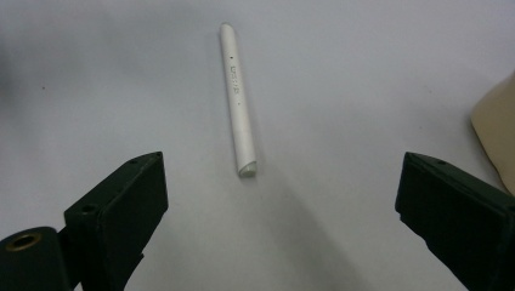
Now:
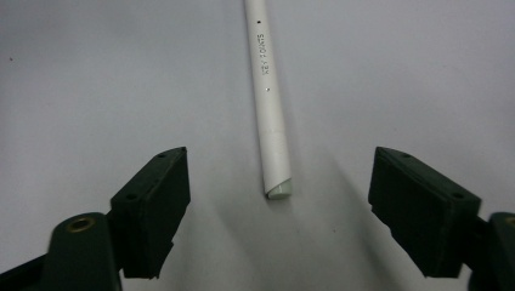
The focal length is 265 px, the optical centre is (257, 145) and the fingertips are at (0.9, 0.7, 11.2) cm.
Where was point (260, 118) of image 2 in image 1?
[233, 123]
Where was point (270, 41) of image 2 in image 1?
[239, 70]
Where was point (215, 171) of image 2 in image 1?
[203, 161]
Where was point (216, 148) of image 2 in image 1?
[203, 146]
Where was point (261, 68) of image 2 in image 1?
[234, 89]
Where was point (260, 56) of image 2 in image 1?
[233, 81]
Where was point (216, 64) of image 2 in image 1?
[201, 88]
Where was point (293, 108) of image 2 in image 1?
[257, 116]
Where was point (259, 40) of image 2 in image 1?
[232, 70]
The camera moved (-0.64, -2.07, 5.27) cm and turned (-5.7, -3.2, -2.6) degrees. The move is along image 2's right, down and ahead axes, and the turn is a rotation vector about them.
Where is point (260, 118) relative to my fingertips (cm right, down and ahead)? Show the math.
Match in image 1: (233, 123)
Lens distortion: small
With the camera's turn undone = (233, 123) rotated by (5.7, 3.2, 2.6) degrees = (249, 96)
Disparity in y = 96 − 118 = -22 px
Pixels from centre = 96 − 145 = -49 px
Depth = (focal length × move down − pixels from centre × move ahead) ÷ disparity = (265 × (-2.07) − (-49) × 5.27) ÷ (-22) = (-548.55 − (-258.23)) ÷ (-22) = -290.32 ÷ (-22) = 13.2 cm
Right of the camera = (x − centre x) × depth ÷ focal length = (260 − 257) × 13.2 ÷ 265 = 0.1 cm
Down from the camera = (y − centre y) × depth ÷ focal length = (118 − 145) × 13.2 ÷ 265 = -1.3 cm
From the fingertips = (right, down, depth) − fingertips = (0.1, -1.3, 13.2) − (0.9, 0.7, 11.2) = (-0.8, -2.0, 2.0) cm
If I closed now, would that point be between the fingertips? no
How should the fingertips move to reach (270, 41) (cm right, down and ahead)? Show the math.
Match in image 1: (239, 70)
Lens distortion: small, but there's too little parallax to triangulate reliably
Depth ≈ 15.1 cm
Right of the camera = (x − centre x) × depth ÷ focal length = (270 − 257) × 15.1 ÷ 265 = 0.7 cm
Down from the camera = (y − centre y) × depth ÷ focal length = (41 − 145) × 15.1 ÷ 265 = -5.9 cm
From the fingertips = (right, down, depth) − fingertips = (0.7, -5.9, 15.1) − (0.9, 0.7, 11.2) = (-0.2, -6.6, 3.9) cm
If I closed now, would that point be between the fingertips? no
